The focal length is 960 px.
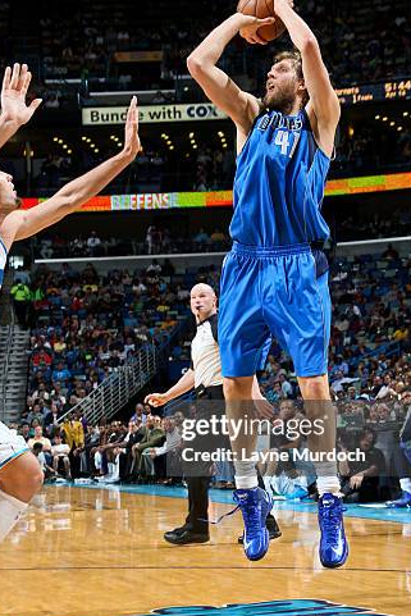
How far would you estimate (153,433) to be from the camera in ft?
56.5

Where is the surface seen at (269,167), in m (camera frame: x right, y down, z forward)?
(0.32, -0.70, 4.75)

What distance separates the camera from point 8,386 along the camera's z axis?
26973 mm

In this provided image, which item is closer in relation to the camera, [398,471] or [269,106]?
[269,106]

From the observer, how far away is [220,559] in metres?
7.21

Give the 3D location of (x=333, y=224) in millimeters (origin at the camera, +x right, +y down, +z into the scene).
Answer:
(4247, -2761, 31725)

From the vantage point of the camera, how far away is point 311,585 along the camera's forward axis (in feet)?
18.9

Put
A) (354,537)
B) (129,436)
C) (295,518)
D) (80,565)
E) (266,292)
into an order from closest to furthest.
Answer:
1. (266,292)
2. (80,565)
3. (354,537)
4. (295,518)
5. (129,436)

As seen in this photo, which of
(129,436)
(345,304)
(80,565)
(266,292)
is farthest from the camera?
(345,304)

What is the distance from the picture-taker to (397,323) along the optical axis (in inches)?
986

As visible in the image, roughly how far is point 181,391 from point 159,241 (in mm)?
24057

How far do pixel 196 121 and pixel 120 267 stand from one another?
5.78m

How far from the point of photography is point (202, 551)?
25.4ft

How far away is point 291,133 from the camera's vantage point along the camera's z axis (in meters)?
4.78

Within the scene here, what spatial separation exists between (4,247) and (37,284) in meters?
26.4

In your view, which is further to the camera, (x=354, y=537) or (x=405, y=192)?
(x=405, y=192)

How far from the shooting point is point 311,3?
113ft

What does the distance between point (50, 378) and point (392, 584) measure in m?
21.6

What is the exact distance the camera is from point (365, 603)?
16.5 ft

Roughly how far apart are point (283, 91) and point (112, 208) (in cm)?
2688

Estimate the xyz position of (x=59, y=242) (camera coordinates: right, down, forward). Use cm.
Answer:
(-505, -226, 3334)

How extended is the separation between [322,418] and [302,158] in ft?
4.23
